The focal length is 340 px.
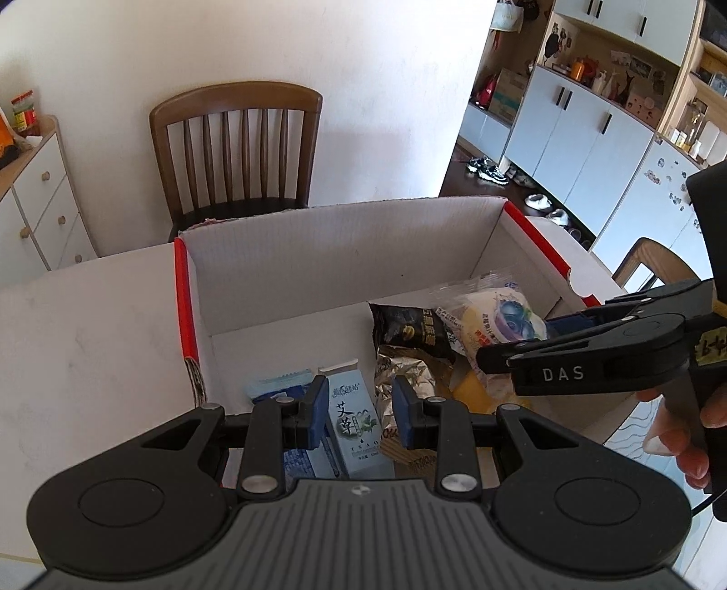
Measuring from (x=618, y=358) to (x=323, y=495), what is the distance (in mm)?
112

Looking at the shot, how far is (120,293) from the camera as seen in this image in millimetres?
283

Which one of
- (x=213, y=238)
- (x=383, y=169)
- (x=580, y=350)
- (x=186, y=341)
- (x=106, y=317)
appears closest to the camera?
(x=580, y=350)

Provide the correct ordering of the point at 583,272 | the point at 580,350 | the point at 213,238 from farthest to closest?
the point at 583,272 → the point at 213,238 → the point at 580,350

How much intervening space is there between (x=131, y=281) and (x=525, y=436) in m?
0.361

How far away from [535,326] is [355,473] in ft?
0.497

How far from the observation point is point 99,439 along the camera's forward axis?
191 mm

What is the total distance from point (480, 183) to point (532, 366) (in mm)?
2527

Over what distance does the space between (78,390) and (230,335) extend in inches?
6.07

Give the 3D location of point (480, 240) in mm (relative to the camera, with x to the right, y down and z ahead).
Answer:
(119, -62, 320)

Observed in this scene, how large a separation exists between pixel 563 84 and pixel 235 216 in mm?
2194

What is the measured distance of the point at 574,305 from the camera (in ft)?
0.787

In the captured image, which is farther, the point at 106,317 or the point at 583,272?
the point at 583,272

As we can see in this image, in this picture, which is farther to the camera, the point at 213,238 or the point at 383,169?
the point at 383,169

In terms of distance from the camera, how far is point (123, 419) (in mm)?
209

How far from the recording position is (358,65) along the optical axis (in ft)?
2.640

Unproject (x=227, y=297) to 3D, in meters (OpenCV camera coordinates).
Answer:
(-0.102, -0.004, 0.247)

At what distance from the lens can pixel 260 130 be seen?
32.99 inches

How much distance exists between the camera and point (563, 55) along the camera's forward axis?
1649mm

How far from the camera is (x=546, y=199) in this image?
2094 millimetres

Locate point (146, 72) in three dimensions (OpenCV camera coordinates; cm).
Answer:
(-54.2, -57.9, 58.0)

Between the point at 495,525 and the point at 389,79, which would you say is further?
the point at 389,79

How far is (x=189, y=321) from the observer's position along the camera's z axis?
0.158 m
